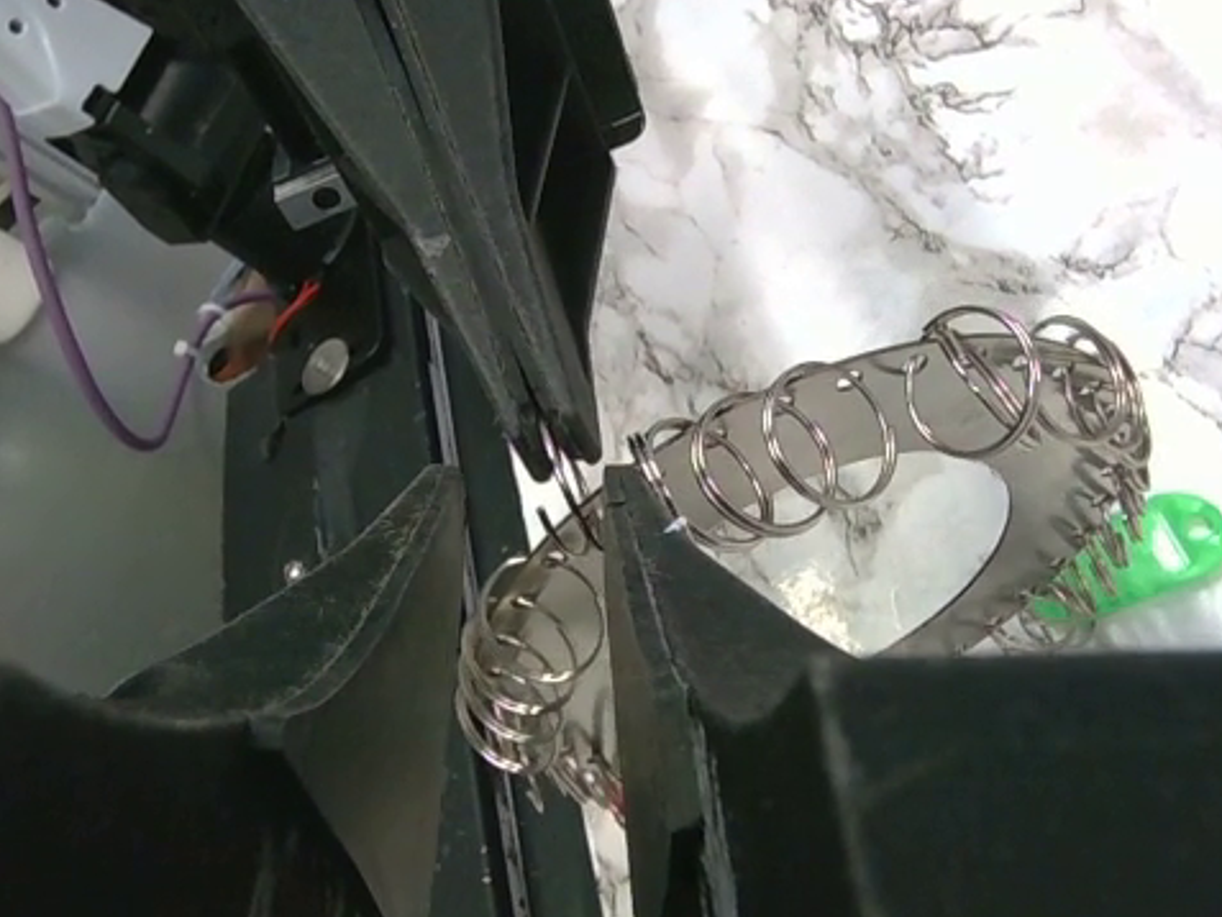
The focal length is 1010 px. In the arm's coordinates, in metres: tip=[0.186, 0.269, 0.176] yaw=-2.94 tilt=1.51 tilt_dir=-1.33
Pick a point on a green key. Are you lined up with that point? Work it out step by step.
Green key: pixel (1187, 549)
Going straight down, the gripper lands at: (896, 736)
Offset right in the picture ≈ 0.080 m
Offset up in the picture ≈ 0.028 m
Picture right, in the arm's axes = (cos(yaw), sin(yaw)) = (cos(-2.94), sin(-2.94)) = (-0.980, -0.200)
Picture up, in the arm's axes = (-sin(yaw), cos(yaw)) = (0.200, -0.980)
Move = offset right * picture right + offset up * picture up = 0.080 * (-0.980, -0.200) + 0.028 * (0.200, -0.980) = (-0.073, -0.043) m
New position = tip + move = (0.186, 0.269) + (-0.073, -0.043) = (0.113, 0.226) m
Length of the move = sqrt((-0.073)^2 + (-0.043)^2) = 0.085 m
Lined up (within 0.02 m)? 0.085 >= 0.02, so no
